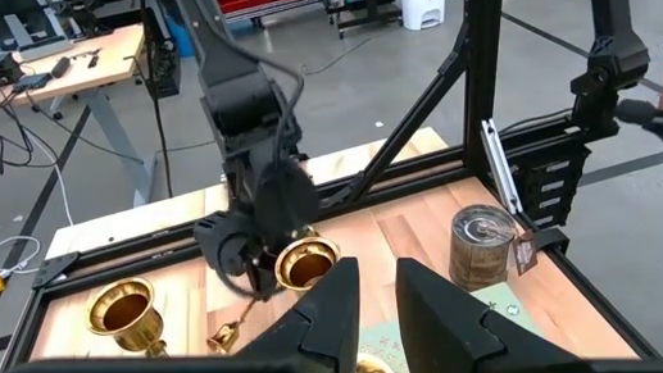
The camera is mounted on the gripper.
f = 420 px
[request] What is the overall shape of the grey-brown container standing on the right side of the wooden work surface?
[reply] Roughly cylindrical
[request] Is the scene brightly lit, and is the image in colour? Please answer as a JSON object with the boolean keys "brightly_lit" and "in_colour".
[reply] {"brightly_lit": true, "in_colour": true}
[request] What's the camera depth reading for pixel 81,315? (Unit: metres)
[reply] about 0.611 metres
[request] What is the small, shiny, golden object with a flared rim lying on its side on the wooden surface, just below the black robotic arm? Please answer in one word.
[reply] Bell
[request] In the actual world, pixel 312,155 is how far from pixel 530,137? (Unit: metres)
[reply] about 1.768 metres
